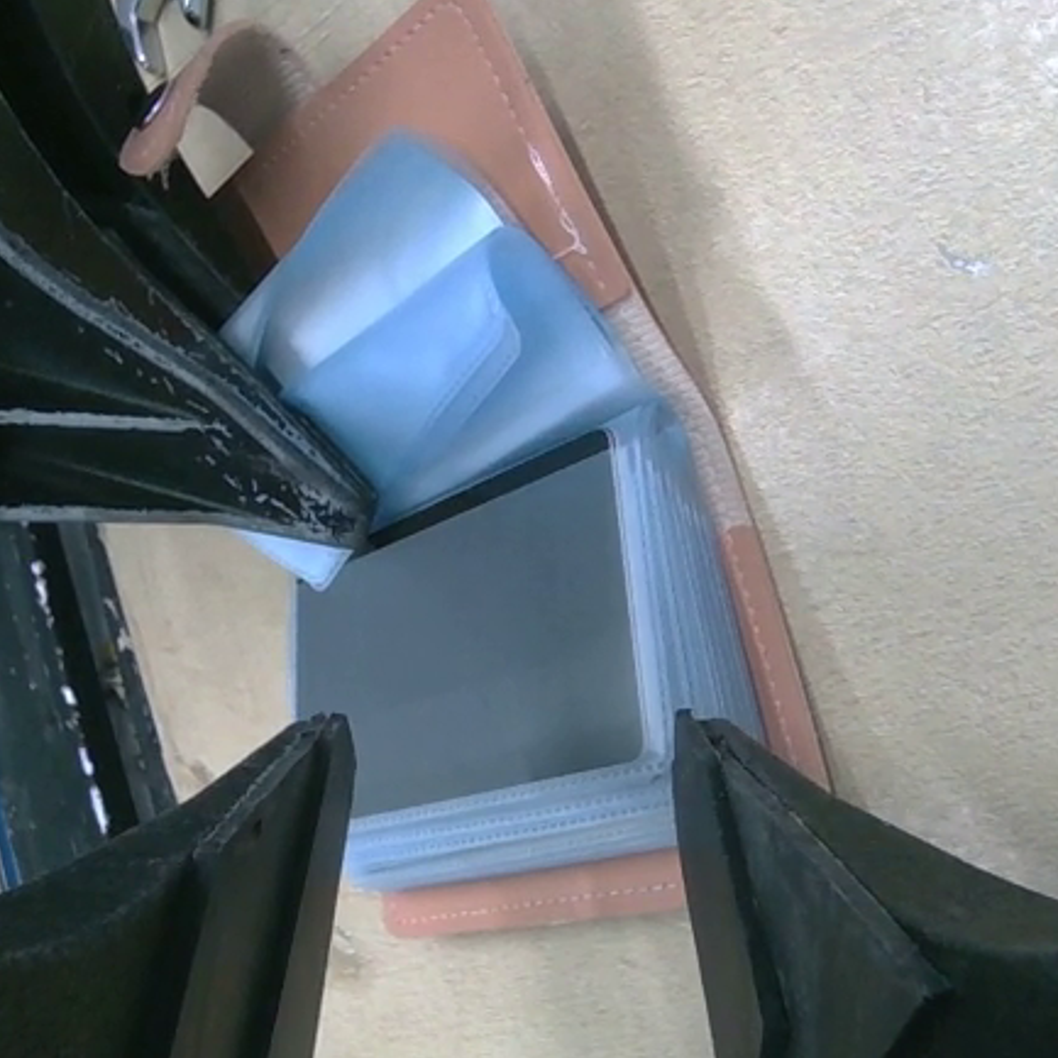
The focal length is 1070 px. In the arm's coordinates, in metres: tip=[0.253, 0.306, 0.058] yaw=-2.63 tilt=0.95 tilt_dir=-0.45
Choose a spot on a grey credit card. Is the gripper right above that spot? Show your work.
Grey credit card: at (465, 636)
Going straight down, the gripper lands at: (588, 674)
Offset right in the picture ~ -0.028 m
Offset up in the picture ~ 0.002 m
Picture right, in the arm's axes = (cos(yaw), sin(yaw)) = (cos(-2.63), sin(-2.63)) = (-0.872, -0.490)
Picture up, in the arm's axes = (-sin(yaw), cos(yaw)) = (0.490, -0.872)
Move = offset right * picture right + offset up * picture up = -0.028 * (-0.872, -0.490) + 0.002 * (0.490, -0.872) = (0.025, 0.012) m
Goal = tip + move = (0.253, 0.306) + (0.025, 0.012) = (0.278, 0.318) m
Distance to move = sqrt(0.025**2 + 0.012**2) = 0.028 m
Lined up (within 0.02 m)? 0.028 >= 0.02, so no
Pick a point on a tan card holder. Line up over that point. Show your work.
Tan card holder: at (438, 81)
Going straight down, the gripper lands at: (588, 674)
Offset right in the picture ~ -0.030 m
Offset up in the picture ~ 0.094 m
Picture right, in the arm's axes = (cos(yaw), sin(yaw)) = (cos(-2.63), sin(-2.63)) = (-0.872, -0.490)
Picture up, in the arm's axes = (-sin(yaw), cos(yaw)) = (0.490, -0.872)
Move = offset right * picture right + offset up * picture up = -0.030 * (-0.872, -0.490) + 0.094 * (0.490, -0.872) = (0.072, -0.067) m
Goal = tip + move = (0.253, 0.306) + (0.072, -0.067) = (0.325, 0.239) m
Distance to move = sqrt(0.072**2 + (-0.067)**2) = 0.098 m
Lined up before the move (within 0.02 m)? 0.098 >= 0.02, so no
